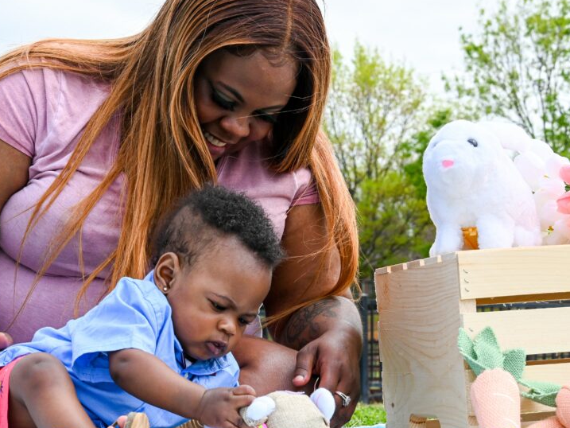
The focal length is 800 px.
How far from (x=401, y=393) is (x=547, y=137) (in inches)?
644

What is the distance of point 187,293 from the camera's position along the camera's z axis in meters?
2.22

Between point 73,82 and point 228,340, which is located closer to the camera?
point 228,340

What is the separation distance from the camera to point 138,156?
2617mm

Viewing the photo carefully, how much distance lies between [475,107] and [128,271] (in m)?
17.4

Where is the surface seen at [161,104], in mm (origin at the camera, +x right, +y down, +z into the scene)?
(-390, -347, 2564)

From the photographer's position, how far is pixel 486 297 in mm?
2366

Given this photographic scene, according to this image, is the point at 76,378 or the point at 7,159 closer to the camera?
the point at 76,378

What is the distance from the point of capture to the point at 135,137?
8.72 ft

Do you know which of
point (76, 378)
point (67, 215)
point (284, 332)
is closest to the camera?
point (76, 378)

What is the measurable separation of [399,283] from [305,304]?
1.27 ft

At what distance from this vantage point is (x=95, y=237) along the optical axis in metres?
2.56

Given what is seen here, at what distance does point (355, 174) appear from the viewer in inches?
806

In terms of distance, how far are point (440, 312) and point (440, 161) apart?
1.76ft

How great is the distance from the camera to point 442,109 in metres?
19.9

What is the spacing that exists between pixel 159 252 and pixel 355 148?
18022 millimetres

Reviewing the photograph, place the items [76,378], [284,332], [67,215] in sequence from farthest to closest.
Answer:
[284,332] > [67,215] > [76,378]

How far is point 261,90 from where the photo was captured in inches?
96.8

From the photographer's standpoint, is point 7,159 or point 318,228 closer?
point 7,159

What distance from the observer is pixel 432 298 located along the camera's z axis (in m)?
2.50

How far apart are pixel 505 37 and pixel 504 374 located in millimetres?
17568

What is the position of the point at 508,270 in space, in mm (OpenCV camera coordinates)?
(664, 169, 2361)

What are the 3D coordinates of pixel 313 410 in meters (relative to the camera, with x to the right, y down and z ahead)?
(0.07, 0.49, 2.00)
